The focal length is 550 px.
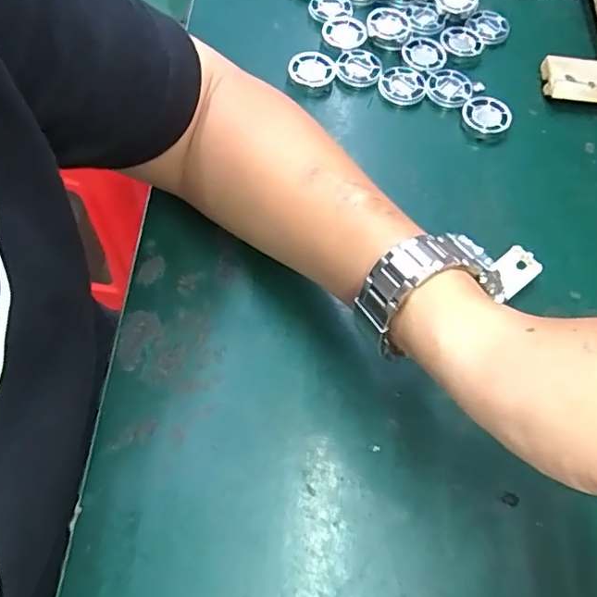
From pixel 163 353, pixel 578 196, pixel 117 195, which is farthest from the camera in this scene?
pixel 117 195

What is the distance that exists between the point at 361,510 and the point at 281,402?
7.7cm

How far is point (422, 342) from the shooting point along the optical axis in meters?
0.231

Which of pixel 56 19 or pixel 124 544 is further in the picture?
pixel 124 544

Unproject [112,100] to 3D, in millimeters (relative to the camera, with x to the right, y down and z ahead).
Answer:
(-92, -98, 268)

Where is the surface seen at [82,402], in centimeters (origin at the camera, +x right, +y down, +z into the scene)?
(-12.8, 6.1, 33.0)

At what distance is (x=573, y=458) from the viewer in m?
0.185

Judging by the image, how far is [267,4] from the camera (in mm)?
509

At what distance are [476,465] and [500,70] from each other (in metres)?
0.344

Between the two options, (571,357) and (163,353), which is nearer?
(571,357)

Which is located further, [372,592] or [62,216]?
[372,592]

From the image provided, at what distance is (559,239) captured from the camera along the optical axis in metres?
0.423

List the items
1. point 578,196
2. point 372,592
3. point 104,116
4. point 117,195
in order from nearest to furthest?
point 104,116
point 372,592
point 578,196
point 117,195

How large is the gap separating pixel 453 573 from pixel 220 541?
0.423 ft

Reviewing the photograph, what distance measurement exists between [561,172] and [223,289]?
28.6 centimetres

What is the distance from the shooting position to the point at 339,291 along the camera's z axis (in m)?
0.284

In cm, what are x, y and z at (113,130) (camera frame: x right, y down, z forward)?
(-9.5, -8.6, 28.0)

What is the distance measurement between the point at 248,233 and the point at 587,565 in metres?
0.267

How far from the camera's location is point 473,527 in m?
0.324

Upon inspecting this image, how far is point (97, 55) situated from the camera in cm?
25.2

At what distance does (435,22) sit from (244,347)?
35.0cm

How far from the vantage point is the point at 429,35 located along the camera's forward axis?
1.586ft

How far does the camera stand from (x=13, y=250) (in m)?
0.249
